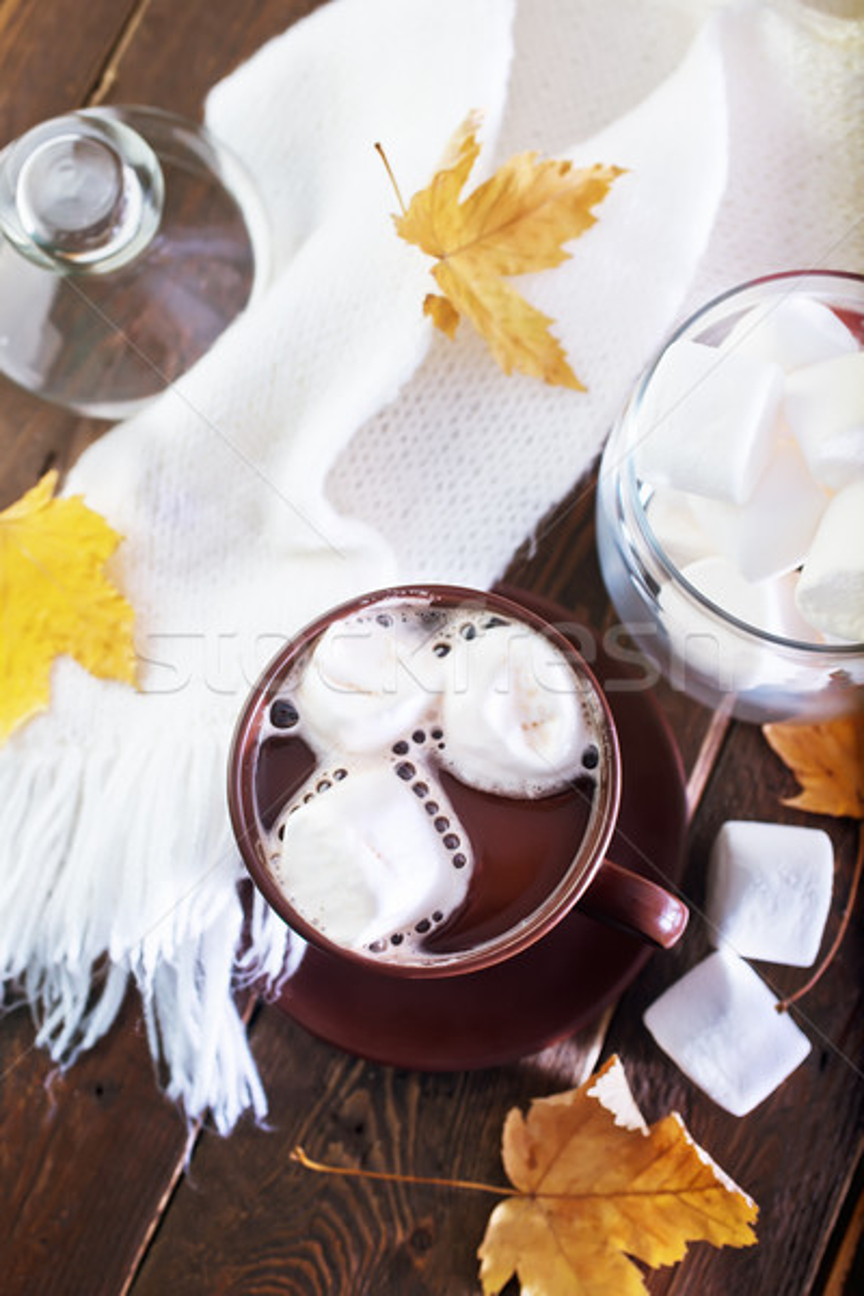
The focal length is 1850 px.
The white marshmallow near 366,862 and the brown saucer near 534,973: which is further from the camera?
the brown saucer

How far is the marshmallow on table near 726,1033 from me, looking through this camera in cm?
47.2 cm

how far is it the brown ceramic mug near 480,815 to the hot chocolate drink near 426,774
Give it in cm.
1.6 cm

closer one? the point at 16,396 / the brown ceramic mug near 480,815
the brown ceramic mug near 480,815

